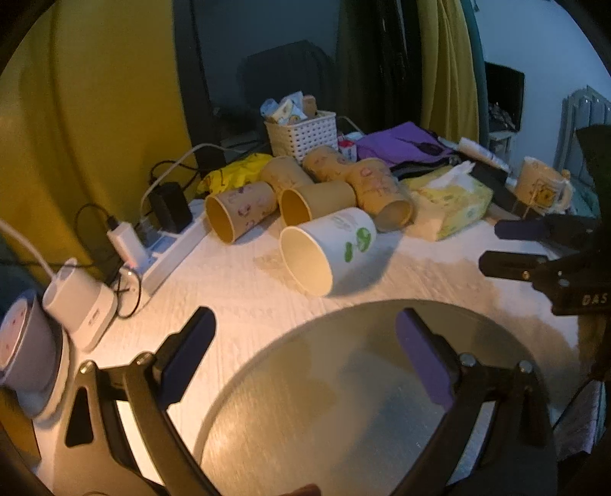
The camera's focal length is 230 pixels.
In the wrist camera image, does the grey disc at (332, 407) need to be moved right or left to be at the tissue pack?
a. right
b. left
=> a
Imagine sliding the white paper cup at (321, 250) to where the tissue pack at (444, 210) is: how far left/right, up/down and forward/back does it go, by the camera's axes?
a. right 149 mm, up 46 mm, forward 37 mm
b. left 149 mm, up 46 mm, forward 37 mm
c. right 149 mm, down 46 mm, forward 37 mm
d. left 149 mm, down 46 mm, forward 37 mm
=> a
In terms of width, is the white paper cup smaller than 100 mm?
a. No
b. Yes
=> b
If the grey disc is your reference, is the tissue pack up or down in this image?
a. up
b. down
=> a
